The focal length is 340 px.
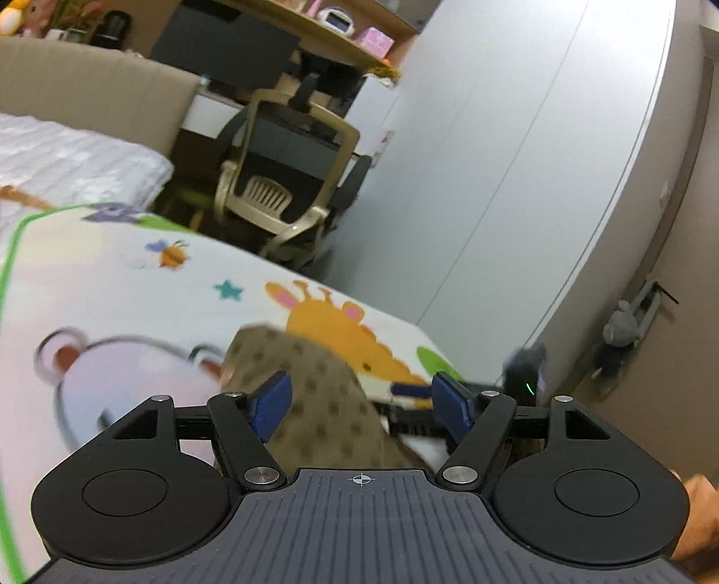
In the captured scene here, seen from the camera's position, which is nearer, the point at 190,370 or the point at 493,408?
the point at 493,408

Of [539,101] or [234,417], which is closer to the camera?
[234,417]

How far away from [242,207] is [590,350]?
4.679 feet

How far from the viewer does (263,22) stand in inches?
49.03

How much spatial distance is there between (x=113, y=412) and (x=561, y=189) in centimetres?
106.6

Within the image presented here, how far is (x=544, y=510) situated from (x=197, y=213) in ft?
5.72

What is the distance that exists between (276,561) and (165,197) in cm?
172.9

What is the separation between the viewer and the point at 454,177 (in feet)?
3.83

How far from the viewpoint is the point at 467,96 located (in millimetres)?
1160

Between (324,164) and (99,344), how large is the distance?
4.192 ft

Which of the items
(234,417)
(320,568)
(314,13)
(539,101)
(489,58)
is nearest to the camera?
(320,568)

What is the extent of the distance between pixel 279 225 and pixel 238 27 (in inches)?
44.69

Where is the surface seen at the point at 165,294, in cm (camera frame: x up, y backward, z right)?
(0.6, -37.4, -24.4)

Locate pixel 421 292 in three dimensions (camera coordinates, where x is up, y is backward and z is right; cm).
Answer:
(2.6, -120.8, 22.0)

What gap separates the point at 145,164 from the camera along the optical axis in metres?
0.83

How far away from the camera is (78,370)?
216mm

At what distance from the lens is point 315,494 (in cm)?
5.6

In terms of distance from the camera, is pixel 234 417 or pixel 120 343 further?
pixel 120 343

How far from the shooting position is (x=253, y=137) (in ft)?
4.03

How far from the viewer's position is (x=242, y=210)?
1.21 m

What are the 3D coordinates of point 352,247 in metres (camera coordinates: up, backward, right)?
(0.253, -1.619, -0.034)

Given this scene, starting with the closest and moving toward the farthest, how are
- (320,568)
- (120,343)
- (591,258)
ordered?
(320,568) < (120,343) < (591,258)

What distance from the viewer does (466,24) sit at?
1.21m
